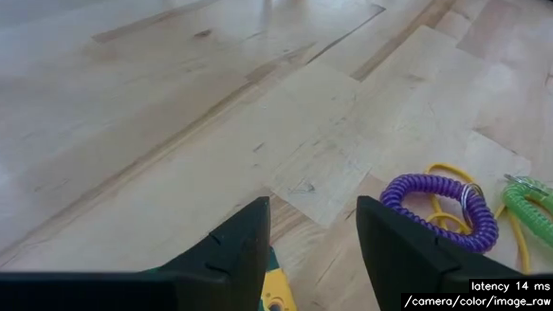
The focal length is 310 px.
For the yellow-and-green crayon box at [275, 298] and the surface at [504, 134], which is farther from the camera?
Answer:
the surface at [504, 134]
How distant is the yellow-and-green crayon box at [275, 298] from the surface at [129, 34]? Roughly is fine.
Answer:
9 inches
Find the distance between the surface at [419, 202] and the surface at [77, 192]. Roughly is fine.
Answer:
7 inches
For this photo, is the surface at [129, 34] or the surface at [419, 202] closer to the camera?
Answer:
the surface at [419, 202]
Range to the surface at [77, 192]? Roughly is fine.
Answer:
6 inches
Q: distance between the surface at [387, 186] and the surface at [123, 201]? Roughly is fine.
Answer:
5 inches
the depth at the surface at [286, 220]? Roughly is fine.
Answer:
6 inches
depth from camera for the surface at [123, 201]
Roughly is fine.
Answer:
6 inches
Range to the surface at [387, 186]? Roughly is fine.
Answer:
6 inches
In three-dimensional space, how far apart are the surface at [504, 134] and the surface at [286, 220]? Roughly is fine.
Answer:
7 inches
